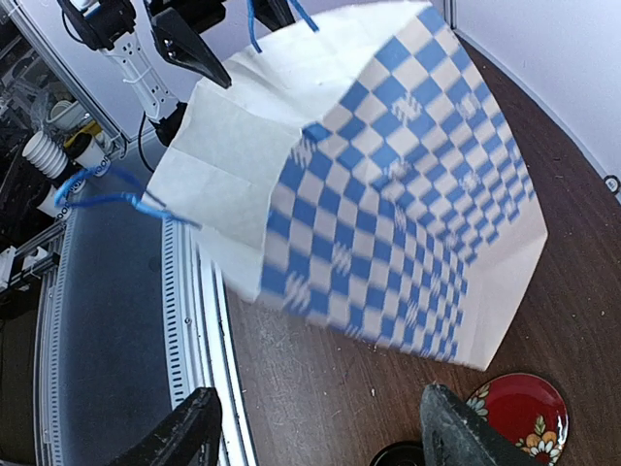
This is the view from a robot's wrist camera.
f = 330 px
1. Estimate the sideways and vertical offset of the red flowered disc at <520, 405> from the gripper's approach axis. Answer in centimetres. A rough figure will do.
right: 26 cm, then down: 24 cm
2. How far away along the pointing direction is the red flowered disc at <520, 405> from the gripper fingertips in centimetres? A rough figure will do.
14 cm
